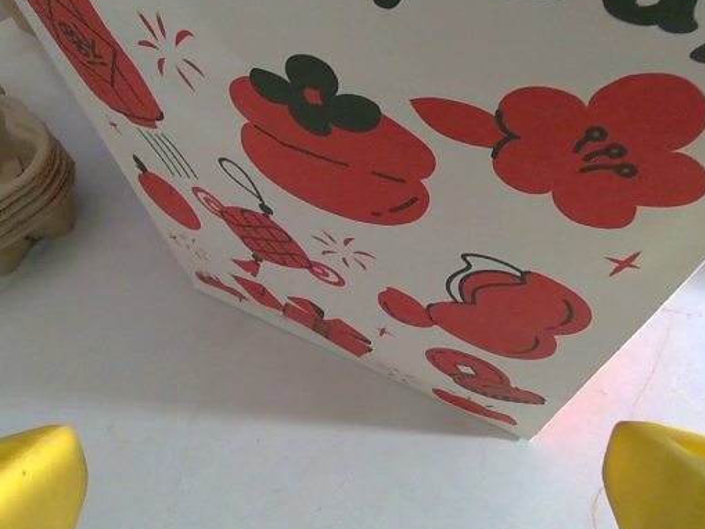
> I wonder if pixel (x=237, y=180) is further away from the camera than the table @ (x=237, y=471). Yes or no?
no
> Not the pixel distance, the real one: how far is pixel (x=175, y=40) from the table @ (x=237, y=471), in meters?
About 0.215 meters, straight-line.
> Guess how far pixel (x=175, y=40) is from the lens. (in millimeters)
I'd say 139 millimeters.
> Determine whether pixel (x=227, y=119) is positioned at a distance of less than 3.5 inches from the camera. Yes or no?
no
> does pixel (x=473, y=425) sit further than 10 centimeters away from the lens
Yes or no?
yes
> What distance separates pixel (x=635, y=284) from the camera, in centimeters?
Roughly 13.9 centimeters from the viewpoint.
